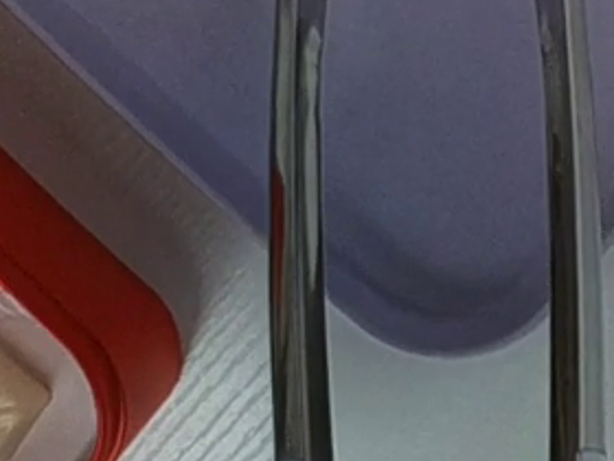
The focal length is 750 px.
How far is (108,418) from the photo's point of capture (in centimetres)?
14.3

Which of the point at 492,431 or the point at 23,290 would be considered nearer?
the point at 23,290

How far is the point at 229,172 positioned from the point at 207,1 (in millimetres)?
45

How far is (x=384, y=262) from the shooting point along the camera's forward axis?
193 mm

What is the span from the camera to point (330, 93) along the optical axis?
0.626 ft

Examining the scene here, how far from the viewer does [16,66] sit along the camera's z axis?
7.77 inches

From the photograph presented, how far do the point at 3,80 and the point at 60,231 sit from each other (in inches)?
2.05

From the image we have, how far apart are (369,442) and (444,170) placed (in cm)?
7.6

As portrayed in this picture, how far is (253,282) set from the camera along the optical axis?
0.197 metres

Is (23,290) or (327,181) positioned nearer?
(23,290)

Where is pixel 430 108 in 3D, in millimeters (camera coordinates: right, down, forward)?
(31, -31, 190)

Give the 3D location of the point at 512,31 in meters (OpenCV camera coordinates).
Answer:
(0.052, -0.052, 0.187)

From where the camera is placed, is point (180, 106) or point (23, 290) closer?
point (23, 290)

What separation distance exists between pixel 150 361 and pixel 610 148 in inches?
5.05

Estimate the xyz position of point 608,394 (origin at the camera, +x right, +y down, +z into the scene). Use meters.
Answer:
(0.083, 0.045, 0.193)

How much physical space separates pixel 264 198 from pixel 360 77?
39mm

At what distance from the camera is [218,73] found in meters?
0.192

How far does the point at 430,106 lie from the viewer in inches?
7.46

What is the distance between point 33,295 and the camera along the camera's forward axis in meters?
0.143

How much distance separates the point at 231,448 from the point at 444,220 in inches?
3.32

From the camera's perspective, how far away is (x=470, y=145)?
0.190 m
